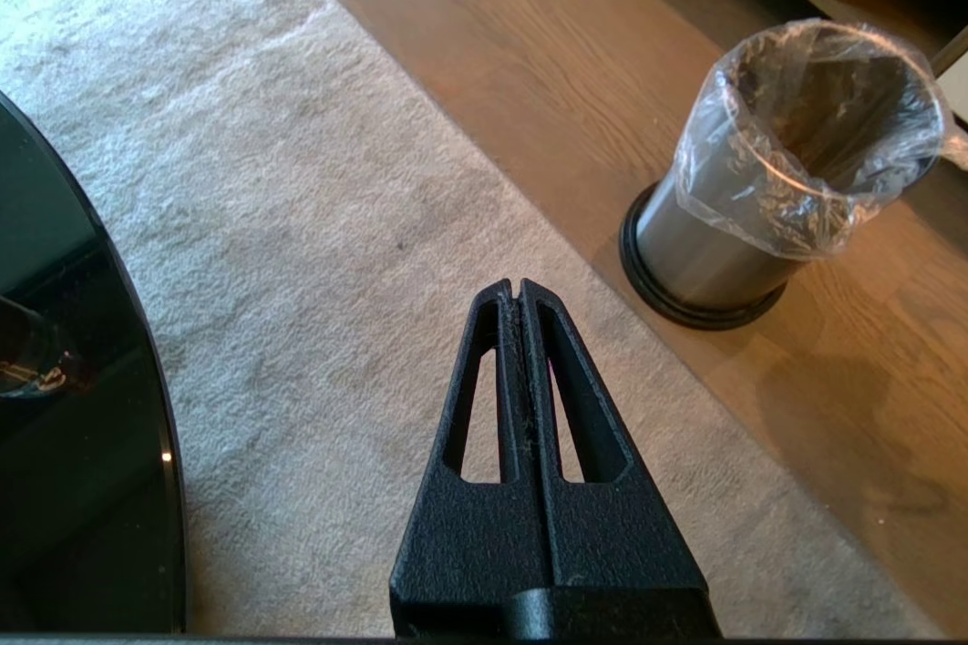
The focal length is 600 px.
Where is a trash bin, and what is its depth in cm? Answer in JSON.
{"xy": [818, 130], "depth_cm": 62.1}
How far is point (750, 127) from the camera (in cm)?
51.1
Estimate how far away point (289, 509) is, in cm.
69.9
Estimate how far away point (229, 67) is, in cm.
90.6
